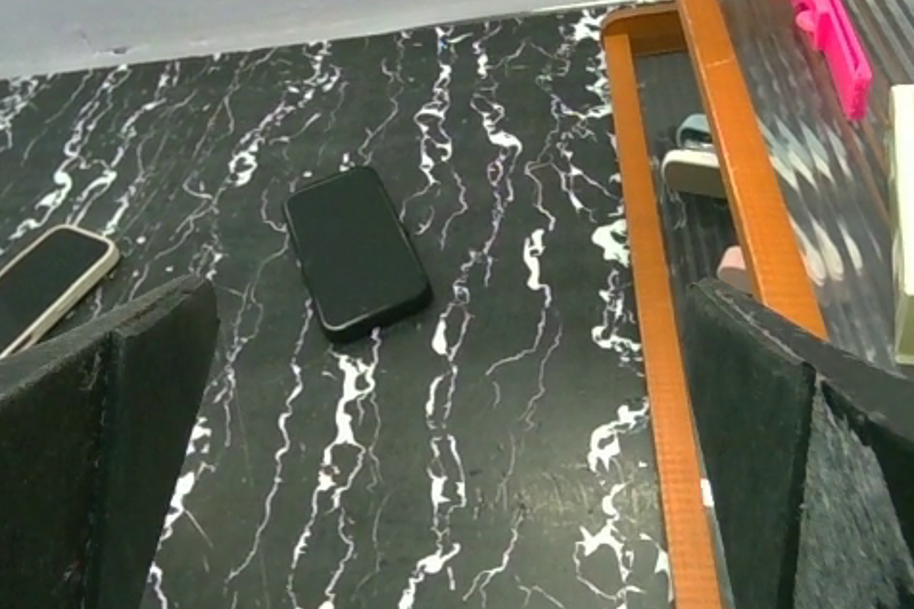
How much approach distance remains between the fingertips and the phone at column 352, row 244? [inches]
about 10.4 inches
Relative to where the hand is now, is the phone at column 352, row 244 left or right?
left
